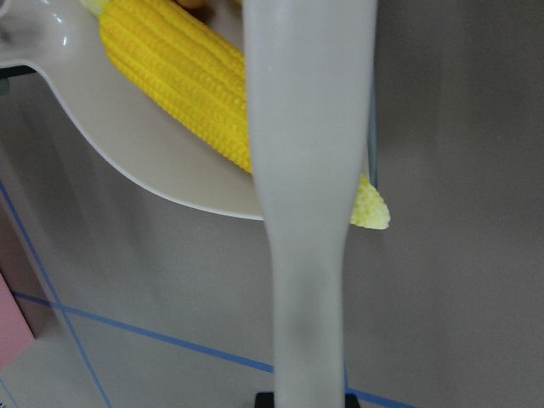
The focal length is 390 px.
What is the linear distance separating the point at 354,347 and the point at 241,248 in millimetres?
119

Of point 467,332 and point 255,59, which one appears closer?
point 255,59

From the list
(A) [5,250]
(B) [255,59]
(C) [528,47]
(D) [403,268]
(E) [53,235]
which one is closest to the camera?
(B) [255,59]

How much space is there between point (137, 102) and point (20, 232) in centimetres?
33.6

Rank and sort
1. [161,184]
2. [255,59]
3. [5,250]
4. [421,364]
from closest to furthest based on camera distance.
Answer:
[255,59]
[161,184]
[421,364]
[5,250]

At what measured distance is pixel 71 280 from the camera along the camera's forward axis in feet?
1.580

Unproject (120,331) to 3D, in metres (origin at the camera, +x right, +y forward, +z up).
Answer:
(-0.188, 0.484, -0.159)

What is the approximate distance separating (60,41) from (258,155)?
0.640 feet

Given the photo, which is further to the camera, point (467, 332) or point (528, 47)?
point (467, 332)

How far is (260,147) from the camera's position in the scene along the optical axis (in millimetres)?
112

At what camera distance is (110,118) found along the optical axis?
0.247m

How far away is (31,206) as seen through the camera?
0.446 m

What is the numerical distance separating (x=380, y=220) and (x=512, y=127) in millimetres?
81

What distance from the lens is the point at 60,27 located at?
0.773 ft

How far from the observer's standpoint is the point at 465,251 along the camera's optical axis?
23.4cm

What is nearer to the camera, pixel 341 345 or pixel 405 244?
pixel 341 345

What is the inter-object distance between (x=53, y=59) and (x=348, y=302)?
25.5 cm

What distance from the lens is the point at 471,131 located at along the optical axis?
20.3 cm

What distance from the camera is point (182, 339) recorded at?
1.397 feet

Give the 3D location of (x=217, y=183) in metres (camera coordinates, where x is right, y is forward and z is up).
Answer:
(-0.034, 0.242, 0.012)

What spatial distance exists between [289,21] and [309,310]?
0.081m

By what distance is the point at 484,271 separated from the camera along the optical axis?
0.770ft

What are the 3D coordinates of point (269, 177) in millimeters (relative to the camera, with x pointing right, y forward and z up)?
(-1, 113, 7)
